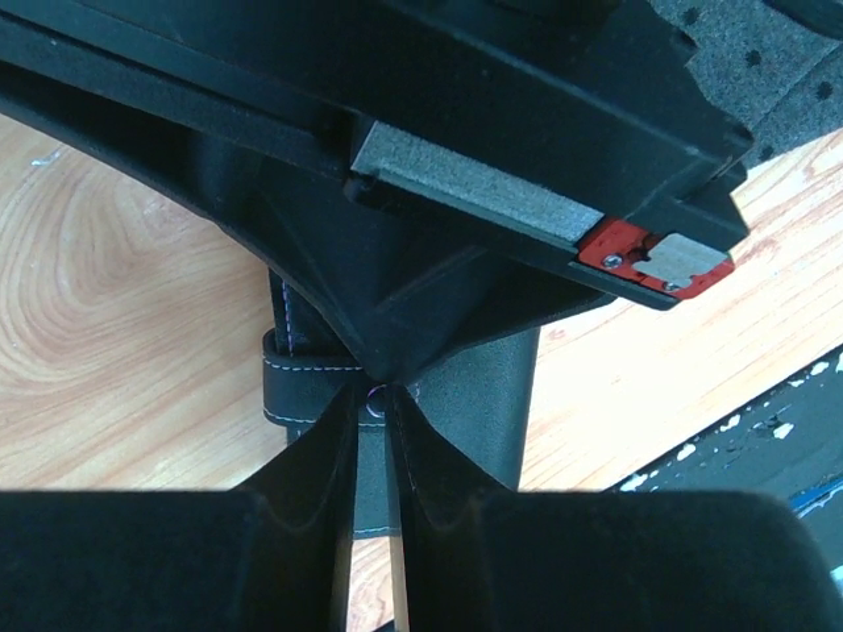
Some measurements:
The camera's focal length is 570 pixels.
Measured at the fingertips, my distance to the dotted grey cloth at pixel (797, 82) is 14.0 cm.
